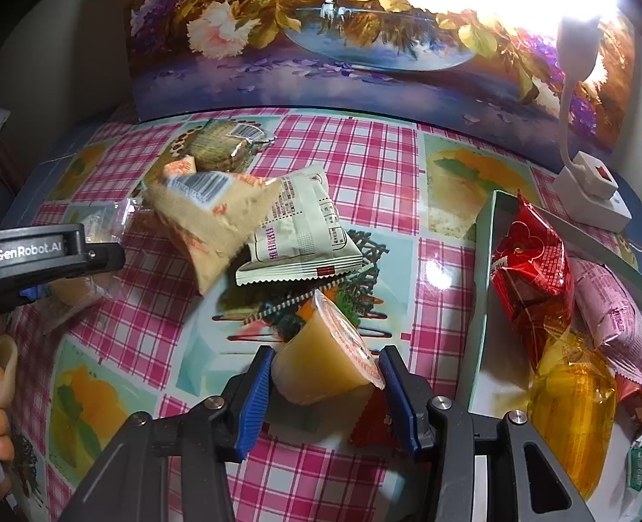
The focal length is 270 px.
the red packet at (x=532, y=271) → the tray at (x=485, y=305) length = 3.0 centimetres
depth at the spot at pixel (x=175, y=110) = 26.1 centimetres
depth reading for the spot at pixel (x=304, y=444) = 10.4 centimetres
the tablecloth at (x=363, y=158) depth from viewpoint = 19.4 centimetres
